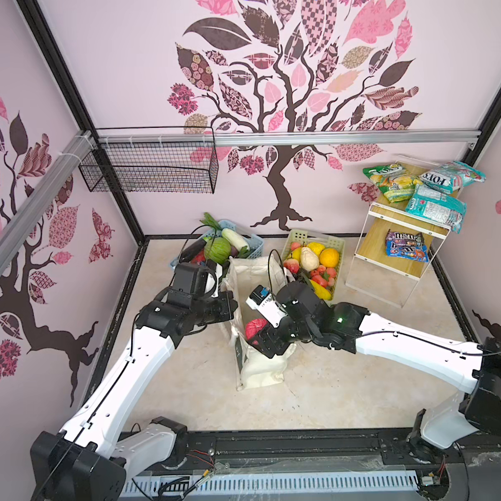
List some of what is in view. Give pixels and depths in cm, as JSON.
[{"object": "white wooden shelf rack", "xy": [412, 214], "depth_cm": 78.2}, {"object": "green yellow snack bag", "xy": [395, 182], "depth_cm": 86.1}, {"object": "teal white snack bag", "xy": [451, 177], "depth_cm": 83.5}, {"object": "white daikon radish", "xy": [239, 241], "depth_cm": 115.3}]
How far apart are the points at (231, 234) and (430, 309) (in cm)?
75.0
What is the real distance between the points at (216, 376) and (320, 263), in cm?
51.9
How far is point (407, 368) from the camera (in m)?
0.90
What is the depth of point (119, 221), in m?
1.12
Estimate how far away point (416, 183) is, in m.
0.86
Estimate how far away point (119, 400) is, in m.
0.43
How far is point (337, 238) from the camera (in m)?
1.13
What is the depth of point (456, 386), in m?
0.46
